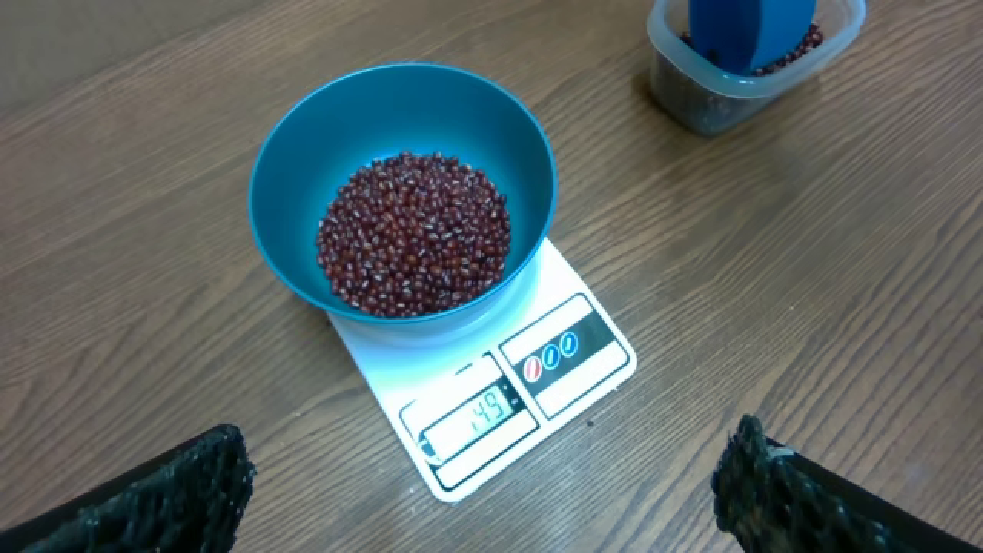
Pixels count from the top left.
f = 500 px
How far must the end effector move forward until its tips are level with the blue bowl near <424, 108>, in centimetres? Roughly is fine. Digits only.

27

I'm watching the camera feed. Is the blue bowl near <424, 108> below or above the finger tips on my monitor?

Above

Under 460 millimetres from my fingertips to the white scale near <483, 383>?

Yes

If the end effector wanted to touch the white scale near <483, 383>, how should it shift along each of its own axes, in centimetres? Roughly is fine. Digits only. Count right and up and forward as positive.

(-1, -12, 18)

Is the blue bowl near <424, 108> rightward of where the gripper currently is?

No

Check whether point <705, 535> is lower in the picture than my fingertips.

Yes

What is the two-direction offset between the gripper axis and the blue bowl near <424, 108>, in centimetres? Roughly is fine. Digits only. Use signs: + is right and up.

(-4, 3)

